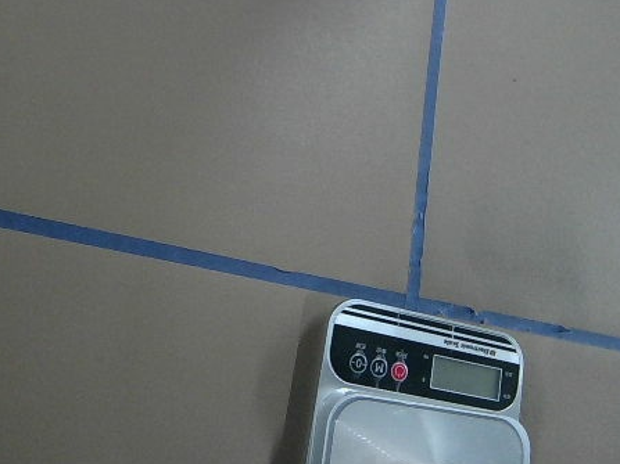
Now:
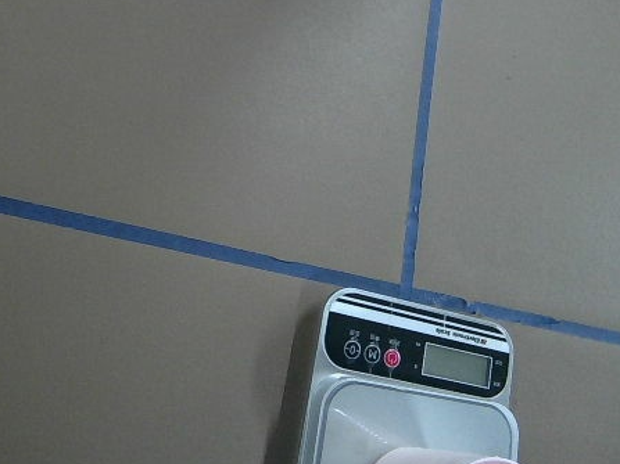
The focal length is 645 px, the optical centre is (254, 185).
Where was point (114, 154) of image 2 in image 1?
[110, 163]
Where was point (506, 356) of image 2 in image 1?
[516, 367]
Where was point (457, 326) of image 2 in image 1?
[465, 337]
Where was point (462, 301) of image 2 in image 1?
[470, 310]
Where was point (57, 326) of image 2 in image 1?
[52, 342]
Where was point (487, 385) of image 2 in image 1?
[497, 398]
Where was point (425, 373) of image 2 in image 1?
[433, 386]
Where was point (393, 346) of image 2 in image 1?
[400, 359]
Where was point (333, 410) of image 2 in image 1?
[340, 427]
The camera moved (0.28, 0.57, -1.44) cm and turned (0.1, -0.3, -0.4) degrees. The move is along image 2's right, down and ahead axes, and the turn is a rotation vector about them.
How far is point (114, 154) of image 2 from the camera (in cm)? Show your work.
In image 1: (110, 163)
Lens distortion: small
With the camera's turn undone = (110, 163) rotated by (-0.1, 0.3, 0.4) degrees = (114, 163)
Shift in y = 163 - 154 = 9 px, too small to triangulate
Depth by eye ≈ 40.2 cm
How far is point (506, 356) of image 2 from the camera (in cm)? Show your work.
In image 1: (516, 367)
Lens distortion: small
With the camera's turn undone = (516, 367) rotated by (-0.1, 0.3, 0.4) degrees = (519, 370)
Shift in y = 370 - 356 = 14 px
Pixels from centre = 370 - 185 = 185 px
Depth = (focal length × move down - pixels from centre × move ahead) / shift = (645 × 0.57 - 185 × (-1.44)) / 14 = (367.65 - (-266.4)) / 14 = 634.05 / 14 = 45.3 cm
